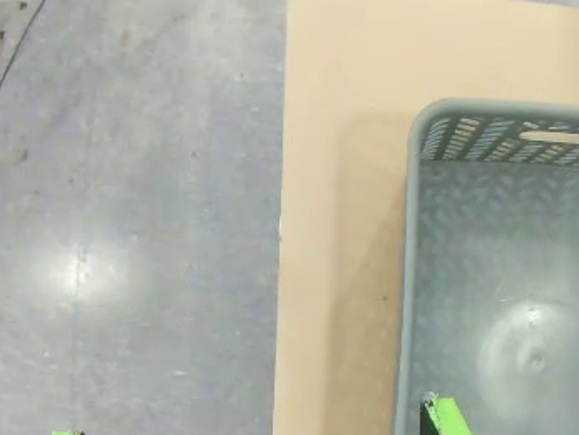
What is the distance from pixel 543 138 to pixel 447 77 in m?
0.108

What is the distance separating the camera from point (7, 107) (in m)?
1.399

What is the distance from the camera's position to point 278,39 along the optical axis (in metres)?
1.334

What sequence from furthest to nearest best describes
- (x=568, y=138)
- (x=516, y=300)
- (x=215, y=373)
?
1. (x=215, y=373)
2. (x=516, y=300)
3. (x=568, y=138)

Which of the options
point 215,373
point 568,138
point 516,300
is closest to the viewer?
point 568,138

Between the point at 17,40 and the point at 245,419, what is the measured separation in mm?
1096

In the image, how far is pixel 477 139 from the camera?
35.4 centimetres

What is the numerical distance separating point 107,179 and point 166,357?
1.405 feet

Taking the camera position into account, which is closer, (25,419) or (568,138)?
(568,138)

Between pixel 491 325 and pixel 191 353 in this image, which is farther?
pixel 191 353

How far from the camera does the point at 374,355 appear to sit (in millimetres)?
416

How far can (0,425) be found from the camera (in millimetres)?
1339

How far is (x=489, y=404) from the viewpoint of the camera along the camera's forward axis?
40.0 centimetres

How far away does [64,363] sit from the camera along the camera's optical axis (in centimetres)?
133.5

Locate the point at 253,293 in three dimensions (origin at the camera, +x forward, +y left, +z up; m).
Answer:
(1.303, 0.078, -0.164)

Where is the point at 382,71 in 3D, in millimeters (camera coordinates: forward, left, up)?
(428, -67, 106)

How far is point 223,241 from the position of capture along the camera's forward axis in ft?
4.320

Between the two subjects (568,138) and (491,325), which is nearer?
(568,138)

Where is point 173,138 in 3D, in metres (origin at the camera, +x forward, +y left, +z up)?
(1.344, 0.261, 0.181)

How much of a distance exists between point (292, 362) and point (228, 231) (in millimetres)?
908

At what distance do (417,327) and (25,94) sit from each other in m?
1.298

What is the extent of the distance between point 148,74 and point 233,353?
67.0 cm

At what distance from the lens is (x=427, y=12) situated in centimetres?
42.7
